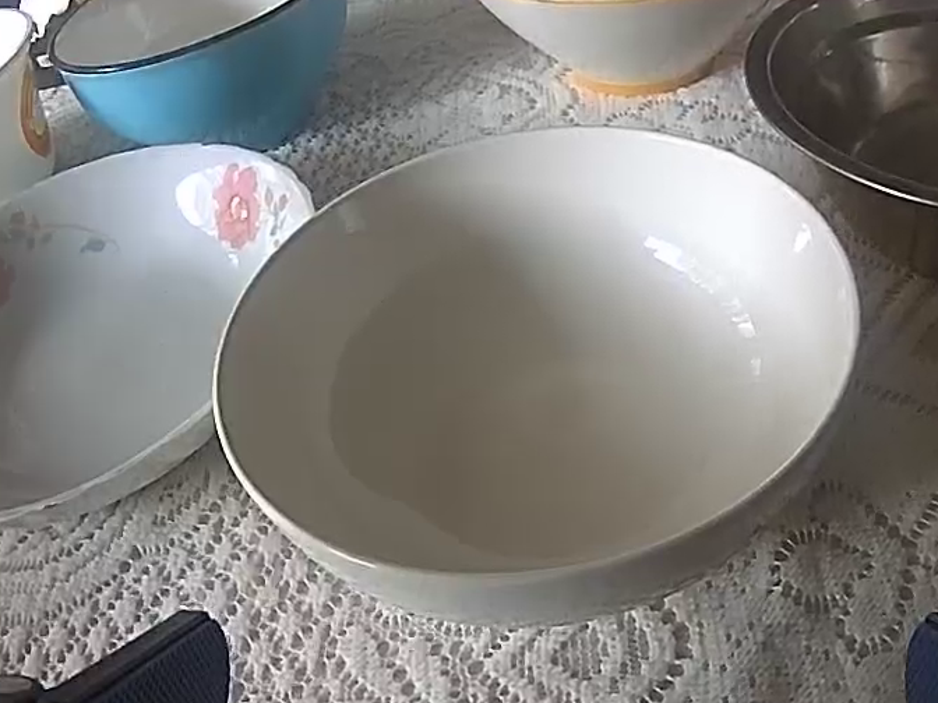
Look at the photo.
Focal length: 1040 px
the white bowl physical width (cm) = 15.5
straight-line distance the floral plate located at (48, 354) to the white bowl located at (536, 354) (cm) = 19.3
